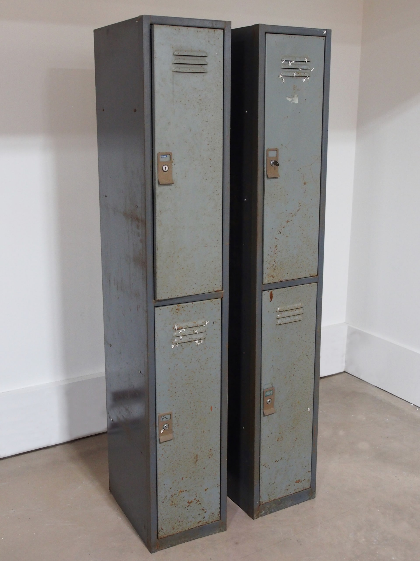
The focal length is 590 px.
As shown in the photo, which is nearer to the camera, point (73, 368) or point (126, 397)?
point (126, 397)

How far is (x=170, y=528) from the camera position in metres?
2.62

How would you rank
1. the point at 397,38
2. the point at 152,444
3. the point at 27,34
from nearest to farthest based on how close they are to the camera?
the point at 152,444
the point at 27,34
the point at 397,38

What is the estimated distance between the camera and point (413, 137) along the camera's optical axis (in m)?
3.79

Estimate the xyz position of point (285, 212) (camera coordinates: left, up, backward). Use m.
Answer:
(-0.33, 0.30, -2.56)

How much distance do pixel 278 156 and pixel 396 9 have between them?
2004 mm

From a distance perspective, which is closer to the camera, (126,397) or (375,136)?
(126,397)

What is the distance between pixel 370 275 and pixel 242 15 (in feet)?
6.43

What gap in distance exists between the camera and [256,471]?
2738 millimetres

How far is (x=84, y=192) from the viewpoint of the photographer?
10.8ft

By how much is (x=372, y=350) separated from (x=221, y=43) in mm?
2697

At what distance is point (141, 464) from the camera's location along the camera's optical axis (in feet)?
8.43

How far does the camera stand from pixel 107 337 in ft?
9.17

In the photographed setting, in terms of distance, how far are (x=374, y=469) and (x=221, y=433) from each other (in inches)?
43.2

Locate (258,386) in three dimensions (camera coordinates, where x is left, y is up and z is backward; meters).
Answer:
(-0.22, -0.48, -2.66)

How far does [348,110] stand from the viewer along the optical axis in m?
4.16

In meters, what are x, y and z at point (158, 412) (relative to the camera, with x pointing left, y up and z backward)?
(0.22, -0.55, -2.46)

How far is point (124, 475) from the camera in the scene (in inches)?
109

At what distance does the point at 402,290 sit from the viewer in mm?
3998

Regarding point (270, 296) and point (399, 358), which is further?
point (399, 358)

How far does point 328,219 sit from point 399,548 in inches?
90.7

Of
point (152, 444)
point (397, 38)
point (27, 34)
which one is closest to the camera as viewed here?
point (152, 444)

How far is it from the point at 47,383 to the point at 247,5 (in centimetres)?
254
